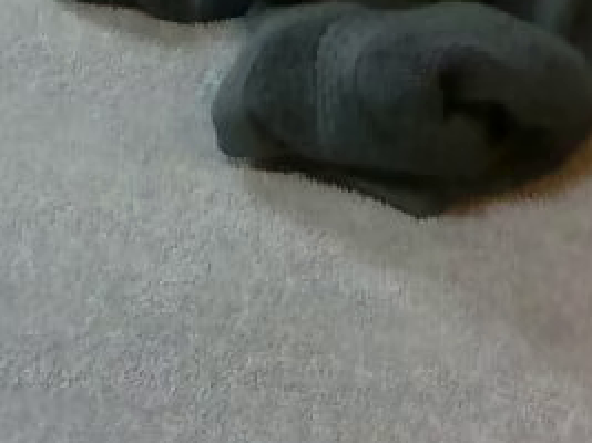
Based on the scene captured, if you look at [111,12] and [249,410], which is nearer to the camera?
[249,410]

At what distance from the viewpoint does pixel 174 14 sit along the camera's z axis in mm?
568

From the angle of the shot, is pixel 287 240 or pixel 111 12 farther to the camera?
pixel 111 12

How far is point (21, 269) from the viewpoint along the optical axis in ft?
1.484

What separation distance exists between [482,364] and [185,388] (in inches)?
3.70

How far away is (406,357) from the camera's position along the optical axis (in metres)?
0.431

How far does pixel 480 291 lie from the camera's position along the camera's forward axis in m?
0.456

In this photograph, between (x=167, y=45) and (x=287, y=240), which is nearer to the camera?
(x=287, y=240)

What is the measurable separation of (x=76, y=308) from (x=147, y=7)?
176 mm

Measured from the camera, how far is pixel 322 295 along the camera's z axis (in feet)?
1.477

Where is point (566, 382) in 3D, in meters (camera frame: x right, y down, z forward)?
(0.083, 0.050, 0.427)

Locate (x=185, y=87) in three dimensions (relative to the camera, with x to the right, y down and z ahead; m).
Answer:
(-0.044, -0.053, 0.534)

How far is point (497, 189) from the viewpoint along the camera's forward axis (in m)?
0.494

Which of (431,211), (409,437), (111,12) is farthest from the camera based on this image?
(111,12)

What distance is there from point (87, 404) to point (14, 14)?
221 mm

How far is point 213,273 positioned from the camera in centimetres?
45.6

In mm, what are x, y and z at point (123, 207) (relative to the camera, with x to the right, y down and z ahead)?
(-62, -5, 479)

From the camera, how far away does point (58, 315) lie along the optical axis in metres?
0.437

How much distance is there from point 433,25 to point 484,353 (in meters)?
0.111

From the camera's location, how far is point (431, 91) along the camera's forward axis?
17.17 inches

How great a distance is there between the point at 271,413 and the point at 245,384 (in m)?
0.014

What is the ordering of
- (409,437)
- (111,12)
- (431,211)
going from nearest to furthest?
(409,437) < (431,211) < (111,12)

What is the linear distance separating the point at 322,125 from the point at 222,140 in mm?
40
